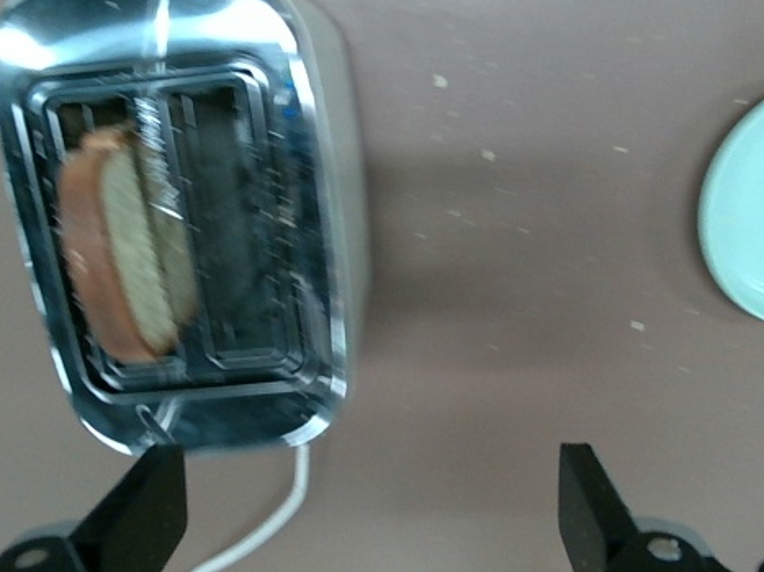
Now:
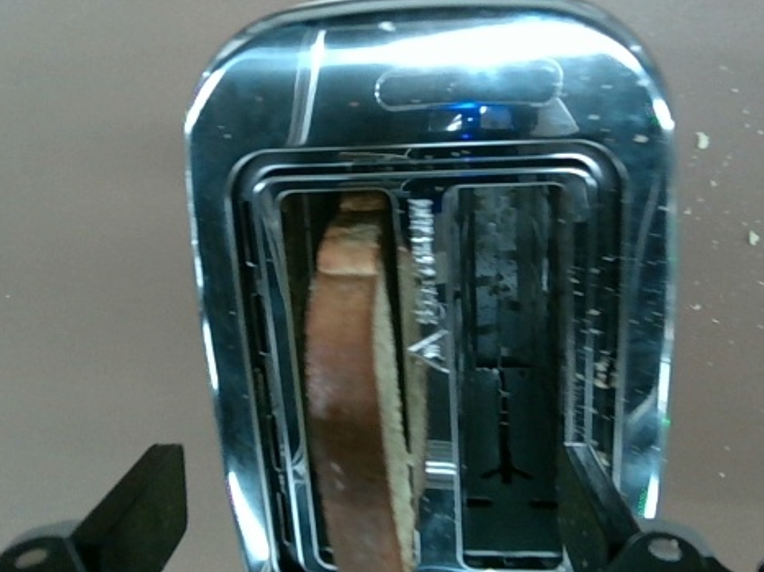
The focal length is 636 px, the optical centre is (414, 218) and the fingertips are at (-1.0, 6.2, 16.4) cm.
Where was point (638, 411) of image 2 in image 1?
[308, 237]
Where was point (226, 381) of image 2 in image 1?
[31, 238]
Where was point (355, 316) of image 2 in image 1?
[90, 166]
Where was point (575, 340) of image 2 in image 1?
[261, 190]
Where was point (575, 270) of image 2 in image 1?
[252, 141]
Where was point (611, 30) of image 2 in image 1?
out of view
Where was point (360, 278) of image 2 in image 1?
[101, 148]
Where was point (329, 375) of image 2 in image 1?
[73, 201]
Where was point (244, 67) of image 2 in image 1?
[18, 18]
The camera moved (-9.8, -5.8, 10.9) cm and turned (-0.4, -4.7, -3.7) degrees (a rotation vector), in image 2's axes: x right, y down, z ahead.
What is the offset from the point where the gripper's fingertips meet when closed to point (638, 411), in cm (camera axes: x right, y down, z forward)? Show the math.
In image 1: (308, 237)
Lens distortion: small
Corrected for the turn = (308, 237) rotated by (0.4, 4.7, 3.7) degrees = (360, 227)
Parallax in x = 360 - 638 = -278 px
Pixels from centre = 360 - 414 = -54 px
Depth = (focal length · move right - pixels from centre · move ahead) / parallax = (636 · (-9.8) - (-54) · 10.9) / (-278) = (-6232.8 - (-588.6)) / (-278) = -5644.2 / (-278) = 20.3 cm
Right of the camera = (x - centre x) · depth / focal length = (638 - 414) · 20.3 / 636 = 7.1 cm
Down from the camera = (y - centre y) · depth / focal length = (411 - 218) · 20.3 / 636 = 6.2 cm
Offset = (right, down, depth) - fingertips = (7.1, 6.2, 20.3) - (-1.0, 6.2, 16.4) = (8.1, 0.0, 3.9) cm
Is that point where the fingertips would close? no
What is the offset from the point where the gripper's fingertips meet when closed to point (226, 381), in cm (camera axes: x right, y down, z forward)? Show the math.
In image 1: (31, 238)
Lens distortion: small
Corrected for the turn = (31, 238) rotated by (0.4, 4.7, 3.7) degrees = (99, 211)
Parallax in y = 211 - 381 = -170 px
Pixels from centre = 211 - 218 = -7 px
Depth = (focal length · move down - pixels from centre · move ahead) / parallax = (636 · (-5.8) - (-7) · 10.9) / (-170) = (-3688.8 - (-76.3)) / (-170) = -3612.5 / (-170) = 21.2 cm
Right of the camera = (x - centre x) · depth / focal length = (226 - 414) · 21.2 / 636 = -6.3 cm
Down from the camera = (y - centre y) · depth / focal length = (381 - 218) · 21.2 / 636 = 5.4 cm
Offset = (right, down, depth) - fingertips = (-6.3, 5.4, 21.2) - (-1.0, 6.2, 16.4) = (-5.3, -0.8, 4.8) cm
Is that point where the fingertips would close? no
